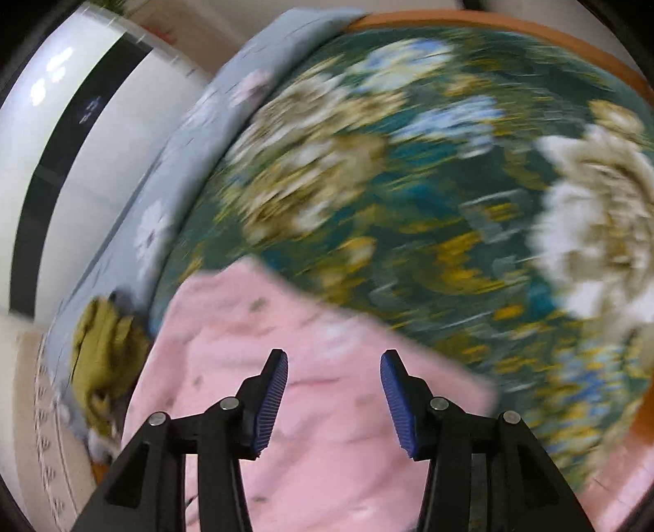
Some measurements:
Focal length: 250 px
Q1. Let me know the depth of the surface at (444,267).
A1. 19.9 centimeters, roughly.

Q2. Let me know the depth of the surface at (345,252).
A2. 25.7 centimeters, roughly.

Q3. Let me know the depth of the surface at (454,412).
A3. 6.5 centimeters, roughly.

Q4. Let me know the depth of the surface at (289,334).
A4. 22.4 centimeters, roughly.

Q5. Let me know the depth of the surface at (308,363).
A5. 20.3 centimeters, roughly.

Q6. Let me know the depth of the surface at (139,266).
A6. 53.0 centimeters, roughly.

